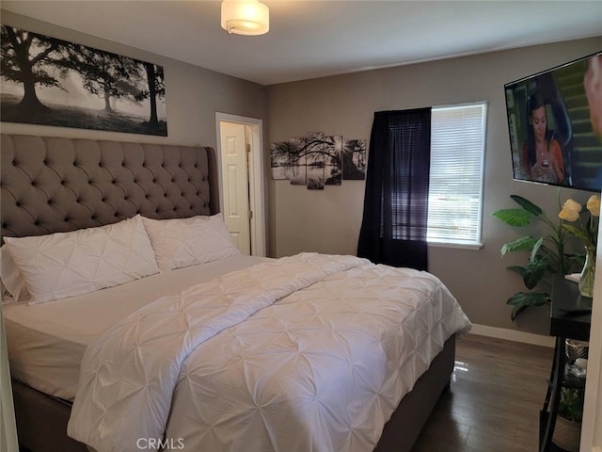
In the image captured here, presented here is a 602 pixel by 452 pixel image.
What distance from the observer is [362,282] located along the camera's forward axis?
229 cm

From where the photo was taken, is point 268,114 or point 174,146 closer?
point 174,146

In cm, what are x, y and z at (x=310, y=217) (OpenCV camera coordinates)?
(11, -10, 424)

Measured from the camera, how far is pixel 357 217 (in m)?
3.95

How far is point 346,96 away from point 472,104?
1.18 m

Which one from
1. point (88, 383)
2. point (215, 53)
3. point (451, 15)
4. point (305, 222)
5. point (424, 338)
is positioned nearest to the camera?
point (88, 383)

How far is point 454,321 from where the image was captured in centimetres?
245

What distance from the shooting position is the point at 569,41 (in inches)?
115

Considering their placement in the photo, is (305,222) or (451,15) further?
(305,222)

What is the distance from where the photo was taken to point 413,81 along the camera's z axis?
354 centimetres

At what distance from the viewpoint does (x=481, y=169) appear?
3344mm

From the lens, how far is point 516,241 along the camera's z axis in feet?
10.1

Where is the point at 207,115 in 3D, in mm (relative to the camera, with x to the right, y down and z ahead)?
(-868, -1025, 3600)

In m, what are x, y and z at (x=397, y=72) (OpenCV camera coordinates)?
(0.89, -1.42, 3.60)

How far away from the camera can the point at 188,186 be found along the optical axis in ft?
11.1

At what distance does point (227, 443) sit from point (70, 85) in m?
2.48

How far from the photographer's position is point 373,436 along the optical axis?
1.40 metres

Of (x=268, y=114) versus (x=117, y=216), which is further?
(x=268, y=114)

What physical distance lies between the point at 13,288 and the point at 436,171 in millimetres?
3274

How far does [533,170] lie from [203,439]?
227cm

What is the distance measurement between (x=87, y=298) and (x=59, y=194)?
79 cm

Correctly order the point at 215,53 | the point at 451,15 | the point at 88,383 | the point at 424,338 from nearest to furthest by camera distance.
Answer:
the point at 88,383
the point at 424,338
the point at 451,15
the point at 215,53

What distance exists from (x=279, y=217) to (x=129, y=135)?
191 centimetres
